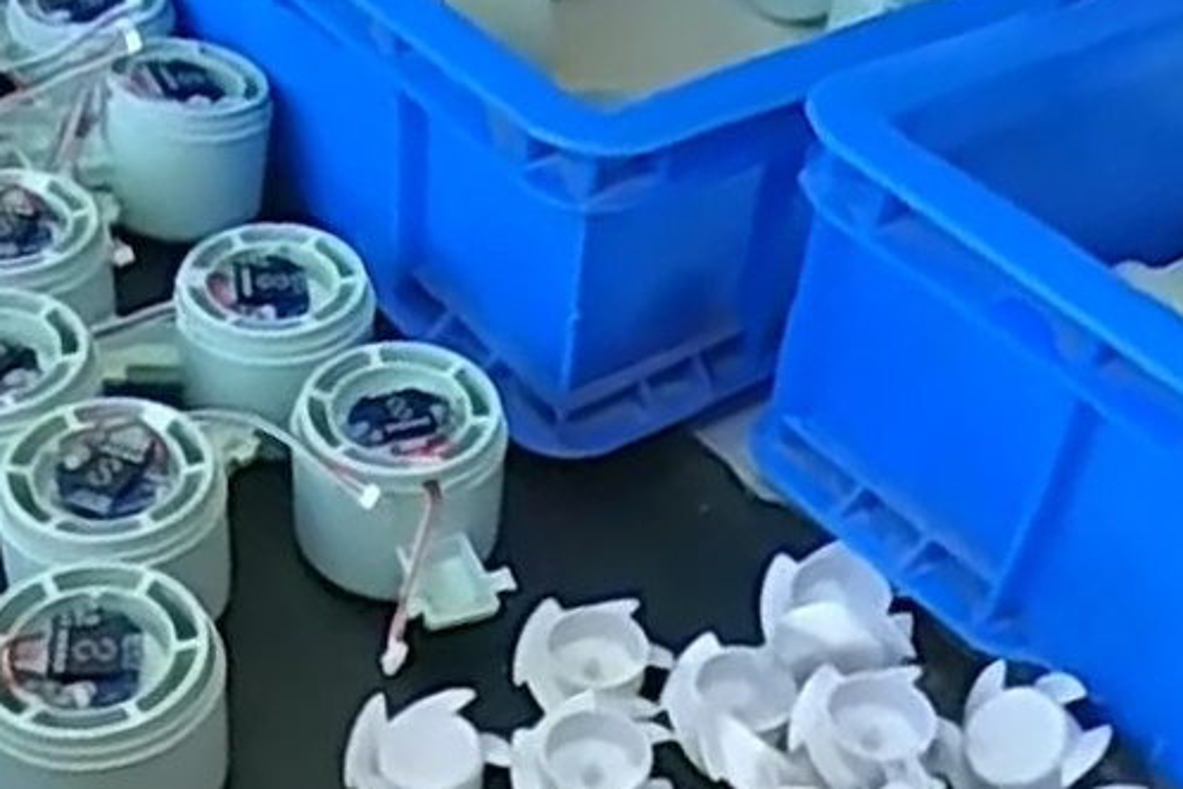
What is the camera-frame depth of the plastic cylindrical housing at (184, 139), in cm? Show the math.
Opposite edges: (182, 38), (182, 243)
Physical size across the line of sight: about 7.0 cm
Size in the image = 243 - 38 = 205 px
Focal length: about 1720 px
Depth = focal length * physical size / size in the image = 1720 * 7.0 / 205 = 58.7 cm
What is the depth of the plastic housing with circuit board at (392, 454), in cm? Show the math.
Opposite edges: (430, 343), (430, 630)
Physical size across the line of sight: about 7.9 cm
Size in the image = 630 - 343 = 287 px
Depth = focal length * physical size / size in the image = 1720 * 7.9 / 287 = 47.3 cm
